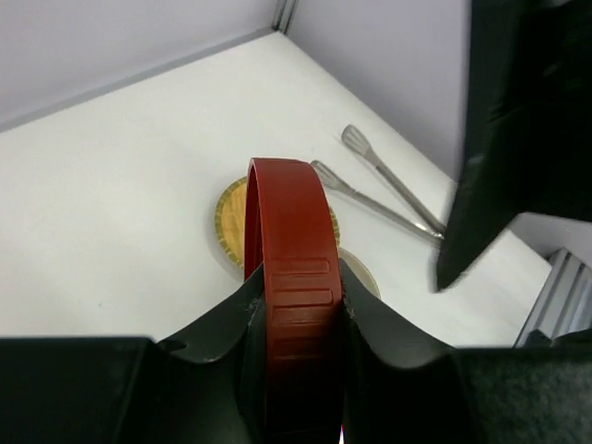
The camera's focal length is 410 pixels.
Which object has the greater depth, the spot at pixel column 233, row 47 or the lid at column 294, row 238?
the spot at pixel column 233, row 47
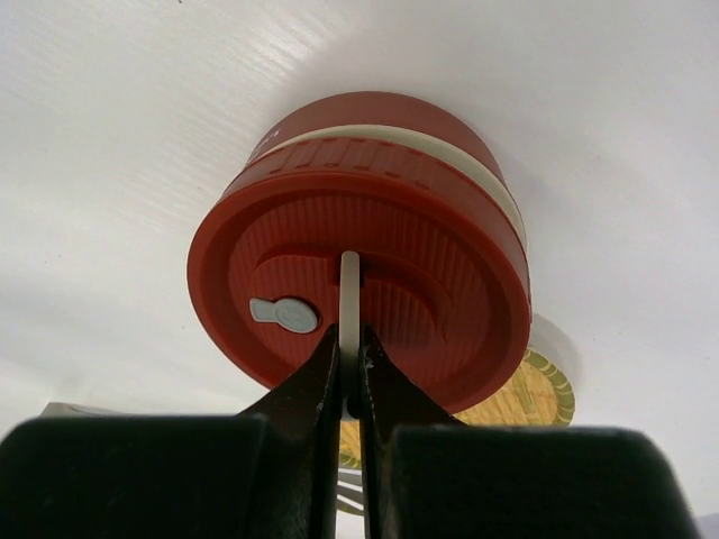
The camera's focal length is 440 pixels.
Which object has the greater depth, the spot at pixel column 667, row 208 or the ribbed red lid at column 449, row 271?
the spot at pixel column 667, row 208
